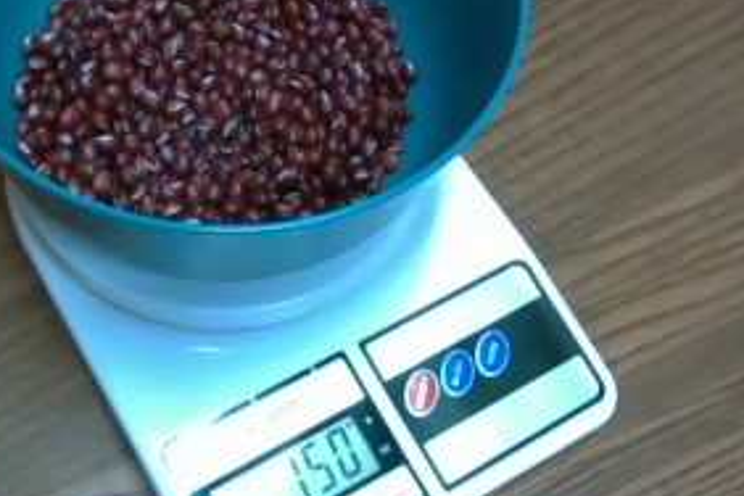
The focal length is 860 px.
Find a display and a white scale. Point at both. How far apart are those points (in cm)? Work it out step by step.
Display: at (328, 457), depth ≈ 26.9 cm
White scale: at (341, 391), depth ≈ 27.5 cm
Difference in the image plane ≈ 2.1 cm
Depth difference = 27.5 - 26.9 = 0.6 cm
Total distance = √(difference in the image plane² + depth difference²) = √(2.1² + 0.6²) = 2.2 cm
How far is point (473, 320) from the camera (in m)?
0.286
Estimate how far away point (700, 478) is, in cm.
29.3
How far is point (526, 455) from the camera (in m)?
0.277
